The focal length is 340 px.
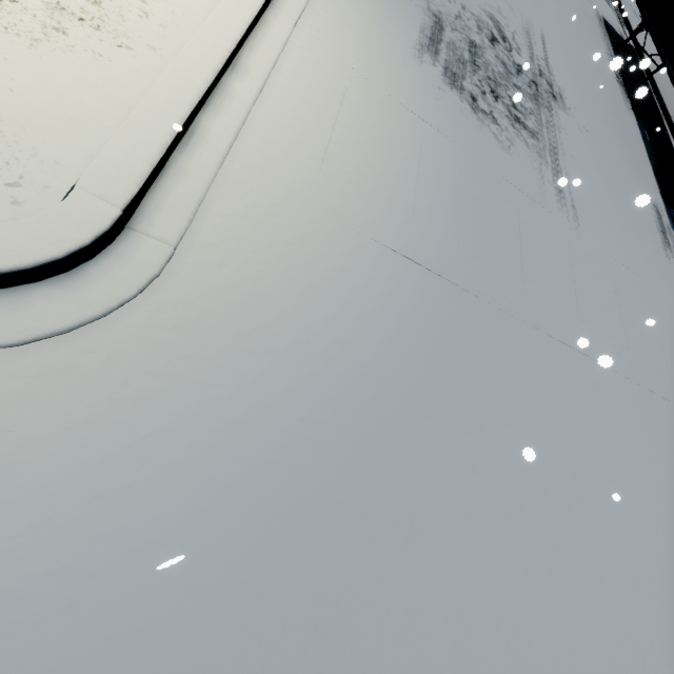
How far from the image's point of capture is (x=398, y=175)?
15.8 feet

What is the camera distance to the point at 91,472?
2.21 m

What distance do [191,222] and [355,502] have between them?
290 cm

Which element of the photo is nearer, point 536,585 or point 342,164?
point 536,585

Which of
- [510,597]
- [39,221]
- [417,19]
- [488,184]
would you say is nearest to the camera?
[39,221]

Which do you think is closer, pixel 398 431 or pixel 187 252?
pixel 187 252

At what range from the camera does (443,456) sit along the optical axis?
11.6 feet

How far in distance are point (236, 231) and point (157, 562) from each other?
9.04 ft

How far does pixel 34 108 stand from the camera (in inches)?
101

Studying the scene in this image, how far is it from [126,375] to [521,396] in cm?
445

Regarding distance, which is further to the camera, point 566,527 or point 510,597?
point 566,527

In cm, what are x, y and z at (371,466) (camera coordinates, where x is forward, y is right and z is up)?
(313, 32, -120)

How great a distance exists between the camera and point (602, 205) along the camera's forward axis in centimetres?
818

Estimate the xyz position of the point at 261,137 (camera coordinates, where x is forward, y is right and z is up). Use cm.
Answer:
(386, -86, 228)

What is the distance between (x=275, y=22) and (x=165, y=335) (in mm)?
4689

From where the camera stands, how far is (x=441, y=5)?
774 cm

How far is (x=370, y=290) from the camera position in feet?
12.6

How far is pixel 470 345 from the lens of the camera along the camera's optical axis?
4.29m

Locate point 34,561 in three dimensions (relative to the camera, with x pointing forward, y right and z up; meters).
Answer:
(1.96, -1.76, -1.31)

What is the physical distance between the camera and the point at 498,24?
361 inches

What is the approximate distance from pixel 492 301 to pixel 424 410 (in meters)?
2.18

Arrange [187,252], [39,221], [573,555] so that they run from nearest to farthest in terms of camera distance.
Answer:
[39,221] < [187,252] < [573,555]

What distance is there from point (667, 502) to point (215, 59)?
8.48 m
